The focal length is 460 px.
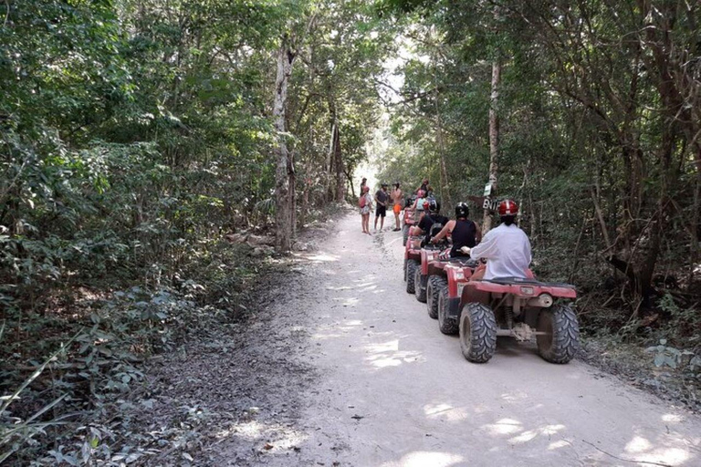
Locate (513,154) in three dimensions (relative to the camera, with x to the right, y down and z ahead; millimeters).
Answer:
(3635, -1761, 10203)

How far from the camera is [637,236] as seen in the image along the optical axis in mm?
7340

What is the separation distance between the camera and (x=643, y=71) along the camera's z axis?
7.07m

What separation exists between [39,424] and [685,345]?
261 inches

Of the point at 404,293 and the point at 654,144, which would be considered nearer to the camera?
the point at 654,144

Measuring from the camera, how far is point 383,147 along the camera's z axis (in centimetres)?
4850

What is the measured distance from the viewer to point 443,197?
2098 centimetres

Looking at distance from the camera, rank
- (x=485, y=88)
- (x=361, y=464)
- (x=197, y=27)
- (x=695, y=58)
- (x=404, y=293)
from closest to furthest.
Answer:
1. (x=361, y=464)
2. (x=695, y=58)
3. (x=197, y=27)
4. (x=404, y=293)
5. (x=485, y=88)

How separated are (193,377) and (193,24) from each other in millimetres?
5811

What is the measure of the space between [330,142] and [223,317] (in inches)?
631

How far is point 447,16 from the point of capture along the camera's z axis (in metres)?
7.59

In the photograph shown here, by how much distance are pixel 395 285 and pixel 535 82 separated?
485cm

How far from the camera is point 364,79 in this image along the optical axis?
1841 cm

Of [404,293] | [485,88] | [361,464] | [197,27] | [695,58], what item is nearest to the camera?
[361,464]

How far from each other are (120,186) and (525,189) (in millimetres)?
8142

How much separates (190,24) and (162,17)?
43 centimetres

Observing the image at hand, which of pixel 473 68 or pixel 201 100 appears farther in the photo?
pixel 473 68

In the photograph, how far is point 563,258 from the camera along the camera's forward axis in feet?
29.5

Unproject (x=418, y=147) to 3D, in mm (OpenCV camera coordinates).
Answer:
(4001, -5075, 26906)

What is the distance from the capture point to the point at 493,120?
35.3 ft

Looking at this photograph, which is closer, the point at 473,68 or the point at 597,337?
the point at 597,337

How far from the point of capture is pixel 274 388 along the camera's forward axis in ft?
15.2

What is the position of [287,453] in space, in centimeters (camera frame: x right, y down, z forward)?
(-47, 162, 336)
